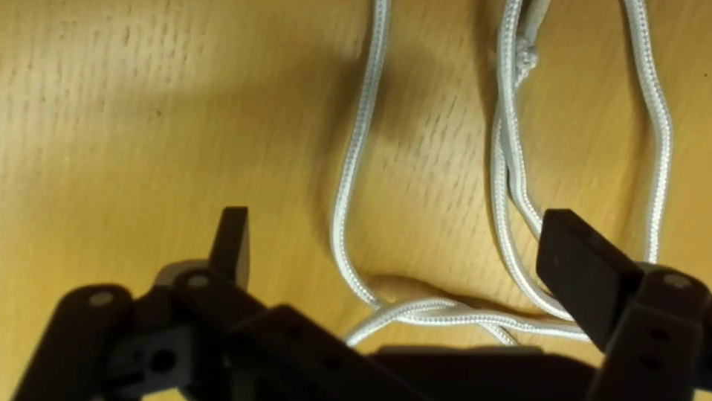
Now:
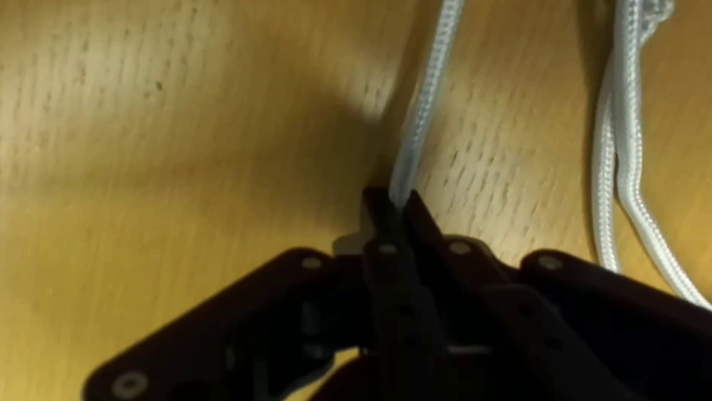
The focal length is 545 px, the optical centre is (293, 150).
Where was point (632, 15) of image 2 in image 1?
[506, 65]
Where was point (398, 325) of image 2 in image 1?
on the gripper
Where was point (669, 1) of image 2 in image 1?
[534, 54]
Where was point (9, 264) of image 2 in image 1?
[45, 243]
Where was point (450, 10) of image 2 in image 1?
[375, 58]
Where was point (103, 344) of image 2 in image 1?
hidden
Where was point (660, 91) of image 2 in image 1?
[541, 119]
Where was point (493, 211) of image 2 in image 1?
[415, 208]
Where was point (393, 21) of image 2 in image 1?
[333, 65]
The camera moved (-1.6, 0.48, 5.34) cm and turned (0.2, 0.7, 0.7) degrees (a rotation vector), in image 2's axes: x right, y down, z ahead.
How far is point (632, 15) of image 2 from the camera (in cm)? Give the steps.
In image 1: (506, 65)
Lens distortion: small
Without the rotation = (506, 65) rotated by (-0.2, -0.7, -0.7) degrees = (497, 65)
Shift in x = 497 - 632 = -135 px
Pixels from centre = 497 - 293 = 204 px
Depth = (focal length * move right - pixels from centre * move ahead) / shift = (545 * (-1.6) - 204 * 5.34) / (-135) = (-872 - 1089.36) / (-135) = -1961.36 / (-135) = 14.5 cm
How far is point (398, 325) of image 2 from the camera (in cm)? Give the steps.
In image 1: it moves with the camera, so can't triangulate
Estimated depth ~ 9.3 cm
